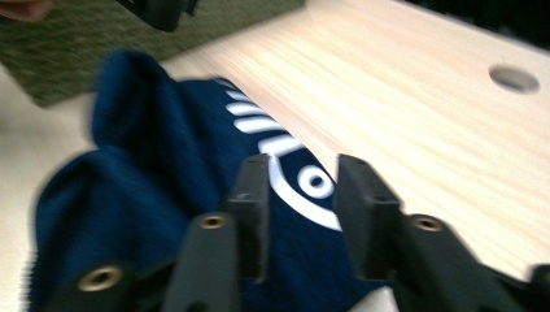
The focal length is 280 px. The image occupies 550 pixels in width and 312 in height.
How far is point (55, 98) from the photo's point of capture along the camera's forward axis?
0.940 feet

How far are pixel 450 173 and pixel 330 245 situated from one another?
0.14 meters

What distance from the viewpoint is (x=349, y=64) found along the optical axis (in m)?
0.33

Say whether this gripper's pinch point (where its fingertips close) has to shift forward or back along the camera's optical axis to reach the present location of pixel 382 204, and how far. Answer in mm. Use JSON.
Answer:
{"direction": "back", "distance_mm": 40}

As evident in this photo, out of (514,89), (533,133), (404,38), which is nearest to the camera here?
(533,133)

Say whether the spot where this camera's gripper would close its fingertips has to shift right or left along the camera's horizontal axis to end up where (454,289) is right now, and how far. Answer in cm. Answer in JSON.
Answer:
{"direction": "right", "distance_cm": 2.3}

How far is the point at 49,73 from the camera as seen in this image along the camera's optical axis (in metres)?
0.27

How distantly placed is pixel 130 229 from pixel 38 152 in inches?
6.09

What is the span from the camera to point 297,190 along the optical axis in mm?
179

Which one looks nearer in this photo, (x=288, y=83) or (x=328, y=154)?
(x=328, y=154)

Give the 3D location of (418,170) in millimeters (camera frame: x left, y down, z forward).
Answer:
(-119, 13, 232)

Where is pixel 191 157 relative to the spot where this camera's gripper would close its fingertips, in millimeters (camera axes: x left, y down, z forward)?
(67, -5, 84)

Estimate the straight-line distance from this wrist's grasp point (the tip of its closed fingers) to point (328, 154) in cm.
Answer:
13.7

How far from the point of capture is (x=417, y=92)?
0.970 ft

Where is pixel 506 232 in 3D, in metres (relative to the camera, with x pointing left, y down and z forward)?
(-0.164, 0.054, 0.198)

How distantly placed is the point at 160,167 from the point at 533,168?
30.1 cm

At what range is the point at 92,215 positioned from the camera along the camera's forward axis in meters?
0.18

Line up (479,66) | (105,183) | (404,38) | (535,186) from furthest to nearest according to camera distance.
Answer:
(404,38) → (479,66) → (535,186) → (105,183)

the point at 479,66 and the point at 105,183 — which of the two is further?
the point at 479,66

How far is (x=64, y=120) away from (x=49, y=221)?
5.78 inches

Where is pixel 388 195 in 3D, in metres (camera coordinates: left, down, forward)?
(-0.030, 0.011, 0.075)

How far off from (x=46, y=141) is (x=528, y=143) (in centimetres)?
44.1

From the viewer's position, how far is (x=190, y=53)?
0.35m

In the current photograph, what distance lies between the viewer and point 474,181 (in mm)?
225

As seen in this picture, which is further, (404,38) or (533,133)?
(404,38)

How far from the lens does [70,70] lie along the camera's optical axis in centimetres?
28.2

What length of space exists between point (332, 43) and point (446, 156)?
0.658ft
